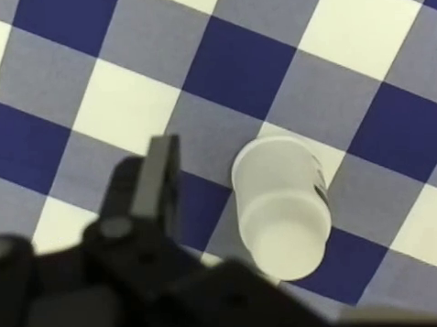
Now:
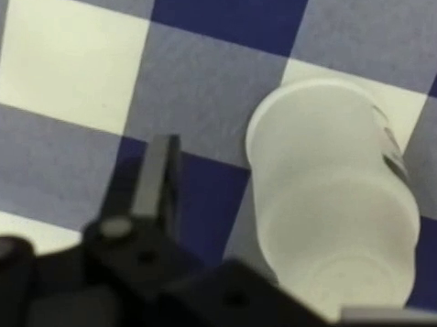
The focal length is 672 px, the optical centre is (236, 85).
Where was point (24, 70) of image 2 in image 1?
[95, 111]
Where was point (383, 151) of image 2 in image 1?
[315, 184]
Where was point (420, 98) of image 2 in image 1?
[341, 153]
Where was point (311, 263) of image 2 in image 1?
[269, 239]
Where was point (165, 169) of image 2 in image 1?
on the gripper
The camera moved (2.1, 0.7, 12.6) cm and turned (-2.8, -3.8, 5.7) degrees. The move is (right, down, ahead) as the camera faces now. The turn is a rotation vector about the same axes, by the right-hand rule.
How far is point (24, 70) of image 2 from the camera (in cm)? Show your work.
In image 1: (95, 111)
Lens distortion: small
With the camera's turn undone = (95, 111) rotated by (2.8, 3.8, -5.7) degrees = (143, 90)
Shift in x = 143 − 24 = 119 px
Pixels from centre = 143 − 236 = -93 px
Depth = (focal length × move right − pixels from centre × move ahead) / shift = (672 × 2.1 − (-93) × 12.6) / 119 = (1411.2 − (-1171.8)) / 119 = 2583 / 119 = 21.7 cm
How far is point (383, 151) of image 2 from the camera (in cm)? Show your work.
In image 1: (315, 184)
Lens distortion: small
With the camera's turn undone = (315, 184) rotated by (2.8, 3.8, -5.7) degrees = (368, 141)
Shift in x = 368 − 383 = -15 px
Pixels from centre = 368 − 236 = 132 px
Depth = (focal length × move right − pixels from centre × move ahead) / shift = (672 × 2.1 − 132 × 12.6) / (-15) = (1411.2 − 1663.2) / (-15) = -252 / (-15) = 16.8 cm
